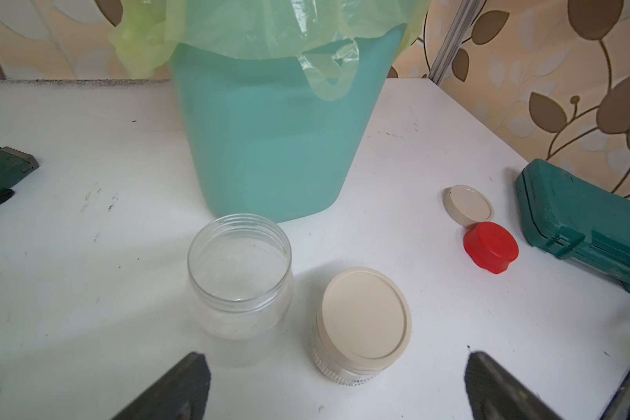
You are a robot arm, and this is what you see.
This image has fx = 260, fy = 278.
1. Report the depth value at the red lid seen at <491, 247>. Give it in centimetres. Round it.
I'd estimate 37 centimetres.
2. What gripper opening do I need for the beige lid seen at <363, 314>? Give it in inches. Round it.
It's about 3 inches across.
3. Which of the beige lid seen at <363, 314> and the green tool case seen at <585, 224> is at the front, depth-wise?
The beige lid is the nearer one.
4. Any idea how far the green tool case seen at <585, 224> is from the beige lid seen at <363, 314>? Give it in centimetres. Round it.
Straight line: 42 centimetres.
